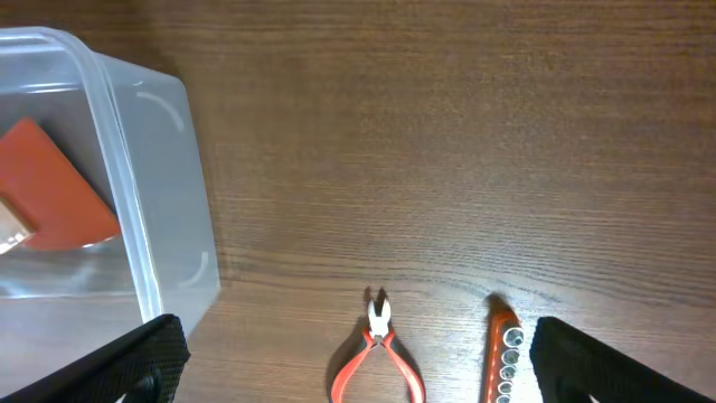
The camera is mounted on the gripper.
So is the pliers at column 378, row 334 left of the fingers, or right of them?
right
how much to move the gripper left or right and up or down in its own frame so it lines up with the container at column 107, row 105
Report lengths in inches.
left: 4.2 inches, then up: 1.7 inches
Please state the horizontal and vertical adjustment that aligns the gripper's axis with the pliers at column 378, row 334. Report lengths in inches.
right: 0.7 inches, then down: 5.4 inches
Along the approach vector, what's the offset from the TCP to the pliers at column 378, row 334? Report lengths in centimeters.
~13.7 centimeters
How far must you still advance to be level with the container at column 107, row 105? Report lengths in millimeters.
~85 millimeters
